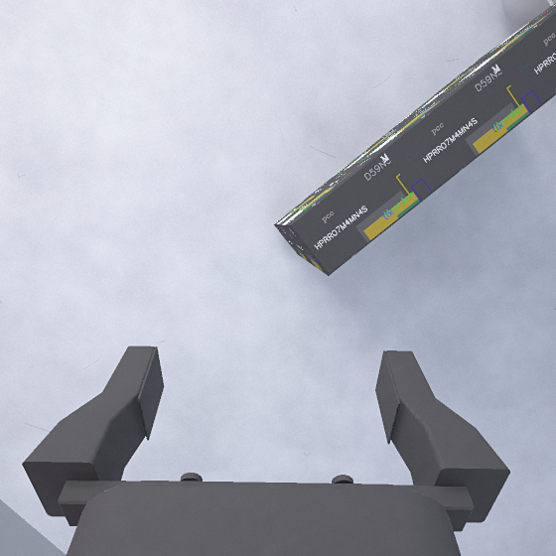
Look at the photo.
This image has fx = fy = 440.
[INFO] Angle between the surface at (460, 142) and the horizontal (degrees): 0
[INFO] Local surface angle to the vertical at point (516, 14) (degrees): 13
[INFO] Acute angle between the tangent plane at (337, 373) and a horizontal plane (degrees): 0
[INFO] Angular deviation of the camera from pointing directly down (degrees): 8
